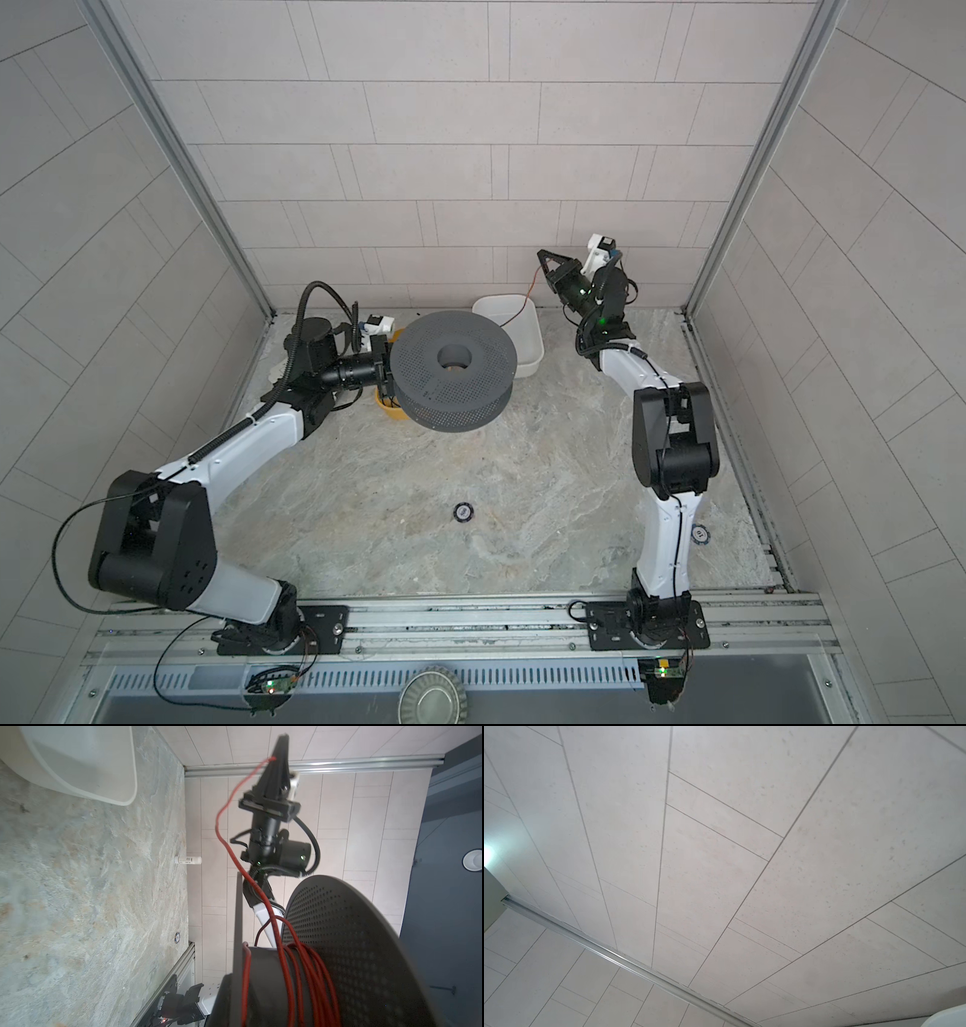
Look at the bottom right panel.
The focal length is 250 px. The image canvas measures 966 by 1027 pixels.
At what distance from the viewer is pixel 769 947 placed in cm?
42.2

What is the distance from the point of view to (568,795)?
0.349 m

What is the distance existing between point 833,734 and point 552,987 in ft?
2.929

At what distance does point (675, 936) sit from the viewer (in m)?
0.538

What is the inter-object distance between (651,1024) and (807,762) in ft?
2.581

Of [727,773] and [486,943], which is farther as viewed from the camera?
[486,943]

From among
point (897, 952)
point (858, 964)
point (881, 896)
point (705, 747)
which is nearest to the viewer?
point (705, 747)

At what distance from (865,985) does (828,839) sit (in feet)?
0.905

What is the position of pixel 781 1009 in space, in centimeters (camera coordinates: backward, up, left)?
(-60.0, -32.7, -14.9)

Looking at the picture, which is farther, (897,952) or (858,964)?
(858,964)

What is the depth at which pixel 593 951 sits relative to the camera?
78.9 cm

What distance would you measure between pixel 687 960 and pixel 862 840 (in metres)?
0.499

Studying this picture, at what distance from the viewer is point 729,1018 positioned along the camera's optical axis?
30.16 inches

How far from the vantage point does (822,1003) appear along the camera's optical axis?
0.482m

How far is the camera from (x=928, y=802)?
186mm

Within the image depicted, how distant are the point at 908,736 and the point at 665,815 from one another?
23.5cm

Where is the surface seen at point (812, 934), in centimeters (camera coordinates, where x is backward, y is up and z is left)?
(-34.8, -8.2, -12.9)

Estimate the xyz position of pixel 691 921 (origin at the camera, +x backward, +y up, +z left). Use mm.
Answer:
(-463, -83, 63)

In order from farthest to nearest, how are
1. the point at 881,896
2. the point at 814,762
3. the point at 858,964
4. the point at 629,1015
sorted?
the point at 629,1015 > the point at 858,964 > the point at 881,896 > the point at 814,762

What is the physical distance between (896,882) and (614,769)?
31.4 cm

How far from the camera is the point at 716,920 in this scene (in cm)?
42.5

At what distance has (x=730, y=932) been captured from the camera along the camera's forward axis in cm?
43.5
